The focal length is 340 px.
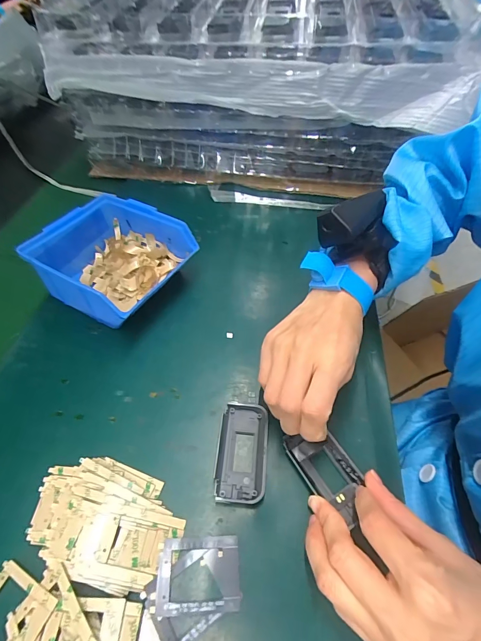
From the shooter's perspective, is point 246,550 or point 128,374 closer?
point 246,550

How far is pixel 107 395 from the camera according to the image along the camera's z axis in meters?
0.304

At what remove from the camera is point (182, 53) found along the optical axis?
40.7 centimetres

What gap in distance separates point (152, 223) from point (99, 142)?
249 millimetres

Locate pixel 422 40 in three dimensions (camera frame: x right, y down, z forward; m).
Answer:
(0.198, -0.304, 0.372)

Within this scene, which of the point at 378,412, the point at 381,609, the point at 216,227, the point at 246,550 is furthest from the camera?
the point at 216,227

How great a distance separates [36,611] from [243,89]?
0.519 m

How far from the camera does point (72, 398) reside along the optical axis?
0.990 feet

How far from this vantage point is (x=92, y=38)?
1.363 ft

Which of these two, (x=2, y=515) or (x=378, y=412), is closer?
(x=2, y=515)

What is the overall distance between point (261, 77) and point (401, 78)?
160 mm

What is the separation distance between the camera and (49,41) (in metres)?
0.424

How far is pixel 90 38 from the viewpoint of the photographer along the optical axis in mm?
415

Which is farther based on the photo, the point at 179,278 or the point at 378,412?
the point at 179,278

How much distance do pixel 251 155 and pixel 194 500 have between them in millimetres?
452

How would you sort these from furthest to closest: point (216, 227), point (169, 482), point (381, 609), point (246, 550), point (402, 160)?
point (216, 227)
point (402, 160)
point (169, 482)
point (246, 550)
point (381, 609)

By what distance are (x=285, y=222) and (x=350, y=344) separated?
30.8 centimetres

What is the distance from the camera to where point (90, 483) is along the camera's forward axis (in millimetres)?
247

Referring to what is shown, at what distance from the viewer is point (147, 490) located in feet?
0.833

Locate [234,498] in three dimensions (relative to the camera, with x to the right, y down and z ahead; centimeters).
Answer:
(-0.5, 12.9, 24.9)

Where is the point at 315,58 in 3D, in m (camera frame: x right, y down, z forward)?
(0.085, -0.298, 0.390)

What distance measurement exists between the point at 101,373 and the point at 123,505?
0.121 metres

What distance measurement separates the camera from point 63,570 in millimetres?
212
